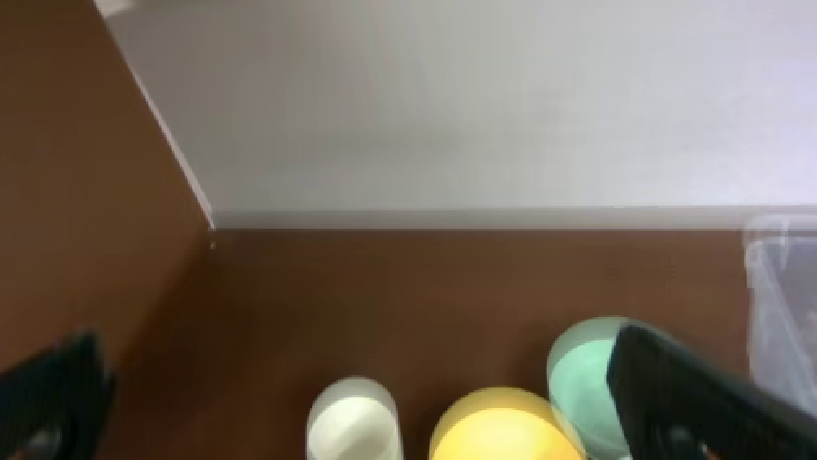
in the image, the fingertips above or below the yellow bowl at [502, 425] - above
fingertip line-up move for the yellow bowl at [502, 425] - 4.7 in to the right, 12.9 in down
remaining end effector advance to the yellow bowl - 9.4 in
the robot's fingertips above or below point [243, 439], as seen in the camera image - above
